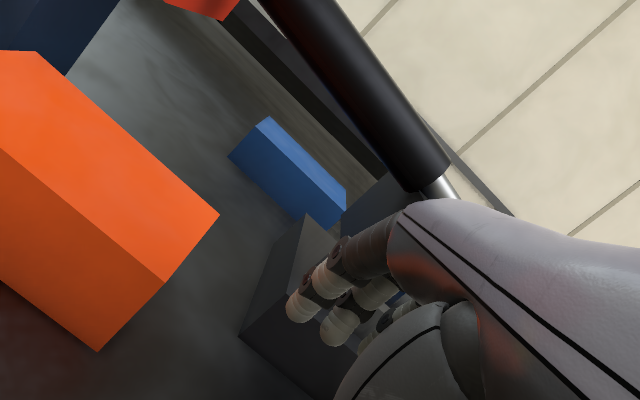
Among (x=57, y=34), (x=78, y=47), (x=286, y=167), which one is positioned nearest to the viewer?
(x=57, y=34)

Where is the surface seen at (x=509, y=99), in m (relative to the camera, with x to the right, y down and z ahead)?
(0.852, -0.452, 1.878)

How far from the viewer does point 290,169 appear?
1.520 feet

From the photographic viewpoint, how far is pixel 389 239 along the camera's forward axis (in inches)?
4.76

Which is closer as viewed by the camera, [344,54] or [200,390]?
[200,390]

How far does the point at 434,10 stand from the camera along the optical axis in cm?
178.0

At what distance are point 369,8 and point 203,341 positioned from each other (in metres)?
1.819

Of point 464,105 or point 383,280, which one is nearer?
point 383,280

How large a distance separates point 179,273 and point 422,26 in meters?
1.812

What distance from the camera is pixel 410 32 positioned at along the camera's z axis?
71.37 inches

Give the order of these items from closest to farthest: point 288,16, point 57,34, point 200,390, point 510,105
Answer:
point 200,390, point 288,16, point 57,34, point 510,105

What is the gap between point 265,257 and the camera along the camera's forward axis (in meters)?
0.364

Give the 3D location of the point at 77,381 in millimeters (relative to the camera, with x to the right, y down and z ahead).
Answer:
(-98, 73, 169)

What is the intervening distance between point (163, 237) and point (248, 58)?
0.928 metres

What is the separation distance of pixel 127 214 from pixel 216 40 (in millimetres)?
802

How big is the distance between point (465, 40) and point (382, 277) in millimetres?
1885

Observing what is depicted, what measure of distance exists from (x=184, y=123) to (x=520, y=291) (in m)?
0.426

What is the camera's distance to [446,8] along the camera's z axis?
5.825 ft

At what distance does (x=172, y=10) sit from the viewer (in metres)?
0.782

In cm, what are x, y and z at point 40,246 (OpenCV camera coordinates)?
(-11.3, 1.9, 16.9)

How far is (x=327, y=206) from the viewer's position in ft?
1.558

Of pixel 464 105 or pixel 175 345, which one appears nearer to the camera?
pixel 175 345

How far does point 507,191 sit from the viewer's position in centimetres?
201.2
